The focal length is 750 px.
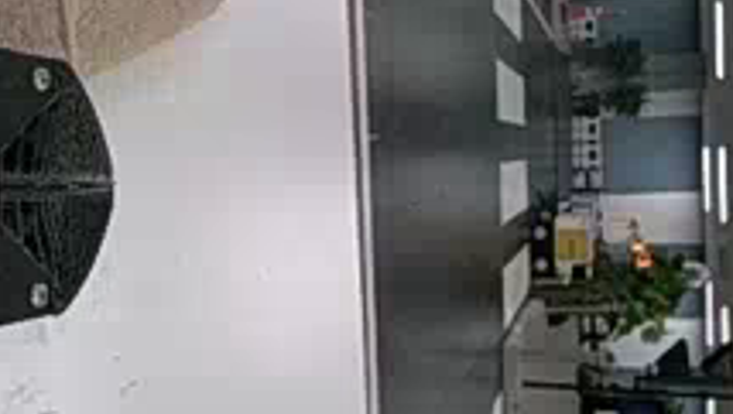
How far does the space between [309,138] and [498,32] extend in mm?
6383

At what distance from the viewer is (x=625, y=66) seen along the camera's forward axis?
1341.7 centimetres

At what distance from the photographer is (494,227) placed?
20.301ft

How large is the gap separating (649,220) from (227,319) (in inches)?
569.21

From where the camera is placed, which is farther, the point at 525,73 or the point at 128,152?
the point at 525,73

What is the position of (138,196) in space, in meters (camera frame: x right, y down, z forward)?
(-0.095, -0.004, 0.309)

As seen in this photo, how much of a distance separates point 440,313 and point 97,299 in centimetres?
406.9

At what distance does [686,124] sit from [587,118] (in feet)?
5.712

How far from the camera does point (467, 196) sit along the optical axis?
16.939ft

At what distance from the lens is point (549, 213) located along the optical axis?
9.375 meters

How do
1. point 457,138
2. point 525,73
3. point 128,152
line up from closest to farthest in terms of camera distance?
point 128,152 < point 457,138 < point 525,73

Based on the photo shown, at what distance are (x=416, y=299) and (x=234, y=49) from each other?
137.05 inches

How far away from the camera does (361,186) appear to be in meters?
3.013

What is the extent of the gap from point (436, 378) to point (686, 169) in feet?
35.967

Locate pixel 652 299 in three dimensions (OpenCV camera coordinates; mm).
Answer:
(3227, 1039, 8424)

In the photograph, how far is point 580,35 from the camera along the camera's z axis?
526.95 inches

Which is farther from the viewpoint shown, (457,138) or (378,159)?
(457,138)

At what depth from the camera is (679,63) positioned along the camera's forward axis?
43.068 feet

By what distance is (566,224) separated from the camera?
8.383 meters

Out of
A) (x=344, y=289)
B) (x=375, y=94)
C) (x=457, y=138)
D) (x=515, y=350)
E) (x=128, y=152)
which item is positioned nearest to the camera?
(x=128, y=152)

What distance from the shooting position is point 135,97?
307 millimetres

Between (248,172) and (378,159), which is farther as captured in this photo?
(378,159)

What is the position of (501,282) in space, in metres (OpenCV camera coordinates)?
(1.177, 0.652, 6.509)
